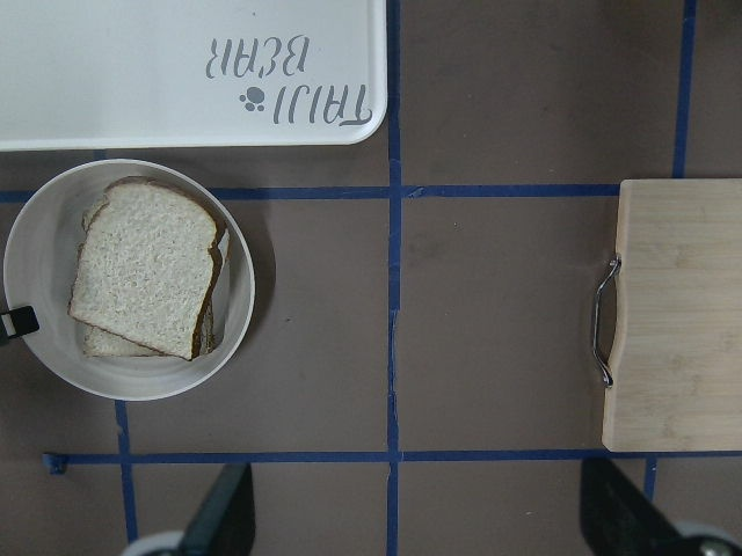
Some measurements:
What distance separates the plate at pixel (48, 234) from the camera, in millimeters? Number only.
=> 446
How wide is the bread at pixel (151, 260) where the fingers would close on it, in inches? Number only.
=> 4.4
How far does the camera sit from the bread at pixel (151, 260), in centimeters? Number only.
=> 42.8
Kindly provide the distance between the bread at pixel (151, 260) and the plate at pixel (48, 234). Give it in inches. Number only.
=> 3.9
